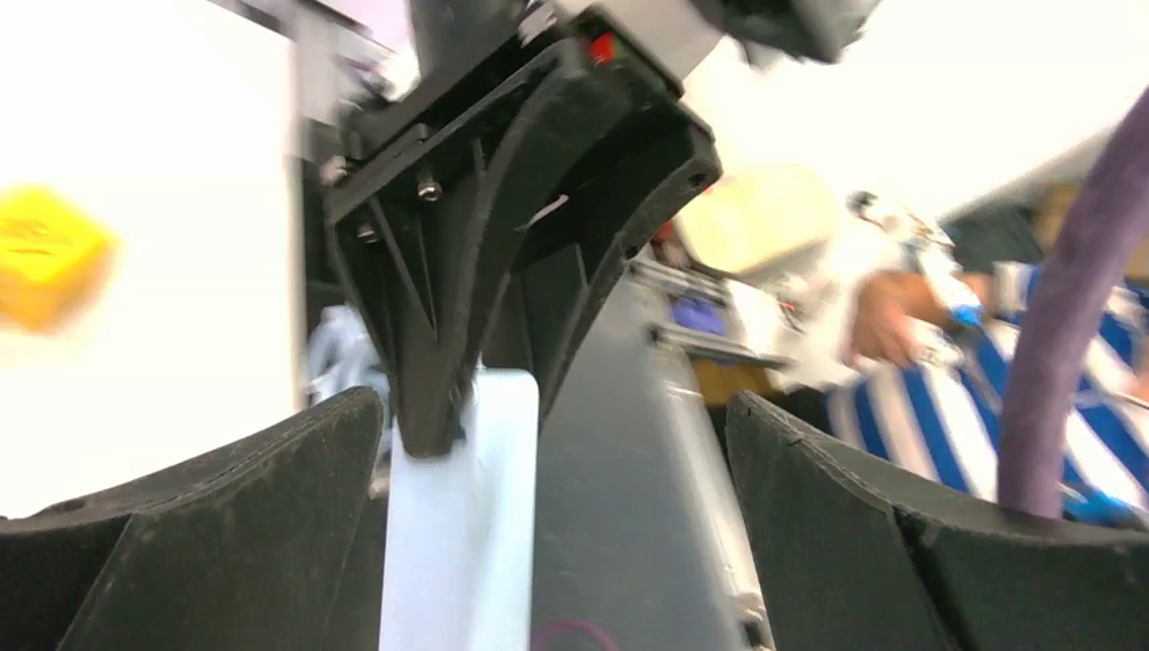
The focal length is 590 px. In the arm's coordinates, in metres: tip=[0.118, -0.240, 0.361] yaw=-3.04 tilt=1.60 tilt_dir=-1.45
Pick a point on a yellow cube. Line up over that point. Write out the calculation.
Yellow cube: at (53, 243)
Where the gripper would land: (450, 465)
Gap right in the image ≈ -0.165 m
Gap up in the image ≈ 0.186 m
Image right, in the arm's axes = (cos(yaw), sin(yaw)) = (cos(-3.04), sin(-3.04)) = (-0.995, -0.101)
Image up, in the arm's axes = (-sin(yaw), cos(yaw)) = (0.101, -0.995)
Move = gap right * image right + gap up * image up = -0.165 * (-0.995, -0.101) + 0.186 * (0.101, -0.995) = (0.183, -0.168) m
Target = tip + move = (0.118, -0.240) + (0.183, -0.168) = (0.301, -0.408) m
Length of the move = sqrt(0.183^2 + (-0.168)^2) = 0.248 m
Already lined up (within 0.02 m)? 0.248 >= 0.02, so no
